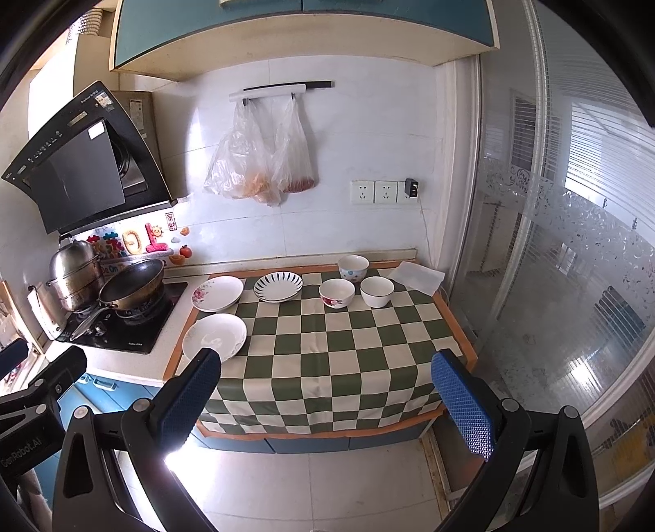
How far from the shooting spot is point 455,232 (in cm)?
82.2

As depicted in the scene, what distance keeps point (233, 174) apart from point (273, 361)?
0.54 metres

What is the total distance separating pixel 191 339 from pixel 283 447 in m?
0.61

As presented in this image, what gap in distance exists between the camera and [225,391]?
56.3 cm

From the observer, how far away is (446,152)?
721 millimetres

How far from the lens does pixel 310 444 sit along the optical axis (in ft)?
2.86

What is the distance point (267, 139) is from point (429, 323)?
76.7cm

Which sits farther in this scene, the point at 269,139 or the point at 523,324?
the point at 269,139

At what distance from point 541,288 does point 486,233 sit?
27.7 cm

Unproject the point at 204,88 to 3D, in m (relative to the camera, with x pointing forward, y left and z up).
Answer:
(0.602, 0.415, 0.638)

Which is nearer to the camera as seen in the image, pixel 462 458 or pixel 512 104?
pixel 512 104

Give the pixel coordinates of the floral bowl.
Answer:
(337,293)

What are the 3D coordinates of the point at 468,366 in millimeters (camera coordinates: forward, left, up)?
(611, -402, -252)

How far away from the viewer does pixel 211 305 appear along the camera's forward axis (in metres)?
0.82

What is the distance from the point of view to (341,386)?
581 millimetres

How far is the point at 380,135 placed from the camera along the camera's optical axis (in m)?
0.76

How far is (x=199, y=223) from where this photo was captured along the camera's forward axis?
88.6 centimetres

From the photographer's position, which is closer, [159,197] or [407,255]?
[159,197]
